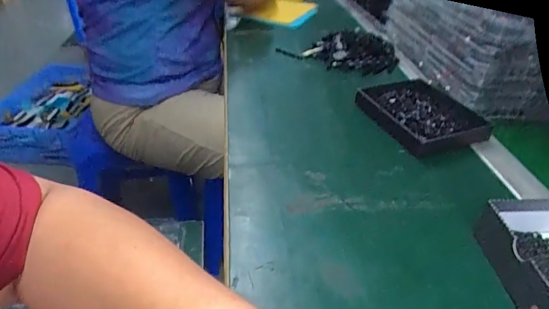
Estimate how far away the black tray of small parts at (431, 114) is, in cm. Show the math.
Endpoints: (355, 96), (491, 133)
Physical span ≈ 19.0 cm
Span in pixels = √((491 - 355)² + (133 - 96)²) = 141 px
Focal length ≈ 380 px
Depth = focal length · physical span / span in pixels = 380 · 19.0 / 141 = 51.2 cm
